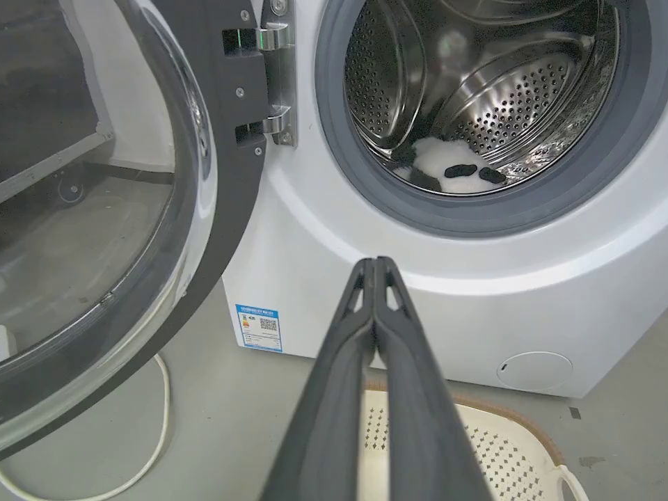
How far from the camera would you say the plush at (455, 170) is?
approx. 51.2 cm
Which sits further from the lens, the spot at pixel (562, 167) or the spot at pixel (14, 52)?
the spot at pixel (562, 167)
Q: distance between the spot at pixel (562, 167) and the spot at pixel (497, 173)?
approx. 13.2 cm
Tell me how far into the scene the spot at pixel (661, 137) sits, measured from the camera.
approx. 29.6 cm
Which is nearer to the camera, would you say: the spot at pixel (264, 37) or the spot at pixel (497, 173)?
the spot at pixel (264, 37)
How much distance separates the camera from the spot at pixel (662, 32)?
approx. 24.5 cm
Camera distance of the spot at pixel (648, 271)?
approx. 36.3 cm
